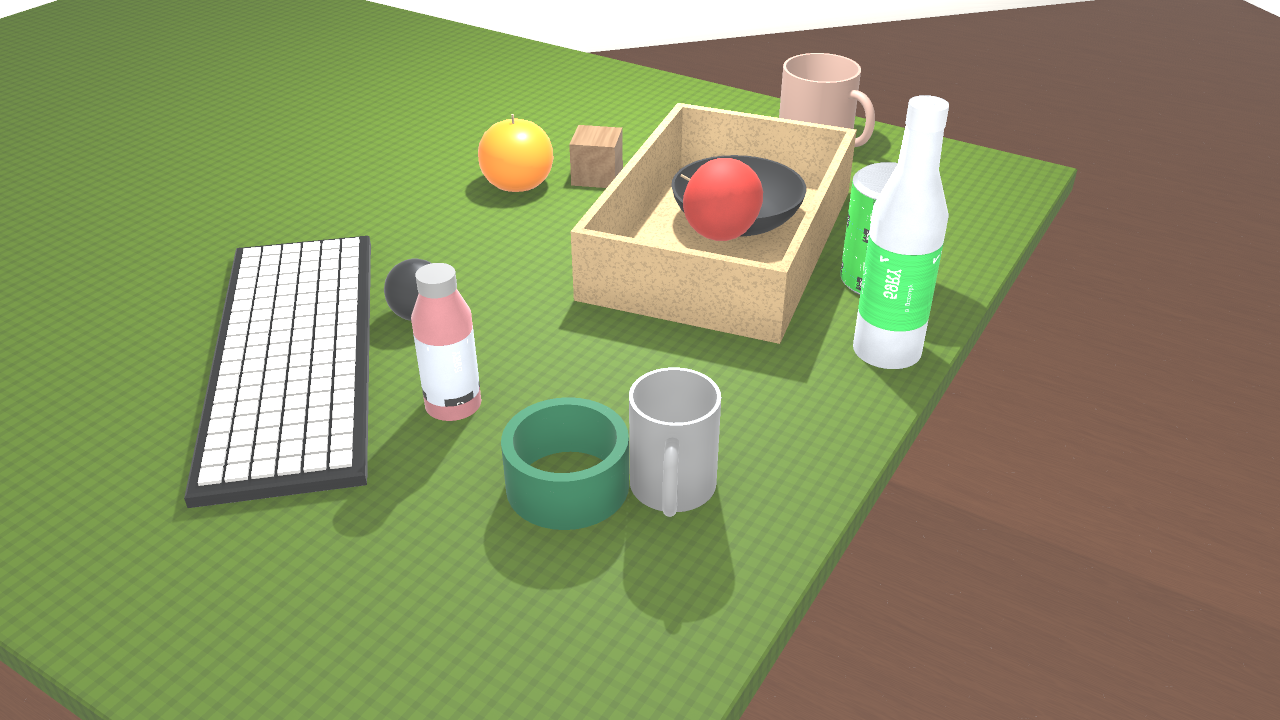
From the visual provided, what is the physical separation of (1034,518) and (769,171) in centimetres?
118.8

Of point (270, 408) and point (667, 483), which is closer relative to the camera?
point (667, 483)

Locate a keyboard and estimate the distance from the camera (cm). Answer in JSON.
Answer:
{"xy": [288, 375], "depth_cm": 89.8}

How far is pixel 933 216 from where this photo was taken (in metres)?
0.848

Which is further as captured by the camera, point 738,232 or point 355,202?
point 355,202

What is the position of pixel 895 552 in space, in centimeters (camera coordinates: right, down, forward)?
(46.8, 35.2, 197.3)

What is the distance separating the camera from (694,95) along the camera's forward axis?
1.396 metres

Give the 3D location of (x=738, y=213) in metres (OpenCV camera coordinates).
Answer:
(0.090, -0.134, 0.985)

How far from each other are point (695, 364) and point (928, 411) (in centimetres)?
20.2

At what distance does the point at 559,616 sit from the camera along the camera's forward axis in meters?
0.717

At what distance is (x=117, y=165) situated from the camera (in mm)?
1241

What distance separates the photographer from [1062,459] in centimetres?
217.3

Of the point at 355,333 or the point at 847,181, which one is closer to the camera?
the point at 355,333

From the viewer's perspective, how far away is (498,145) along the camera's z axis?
1.138 meters

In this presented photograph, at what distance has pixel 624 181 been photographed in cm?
105.6

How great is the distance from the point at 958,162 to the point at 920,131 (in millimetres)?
459

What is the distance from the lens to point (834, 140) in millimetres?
1147

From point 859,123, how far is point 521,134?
44.1cm

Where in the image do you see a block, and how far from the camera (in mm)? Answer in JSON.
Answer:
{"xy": [595, 155], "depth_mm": 1173}
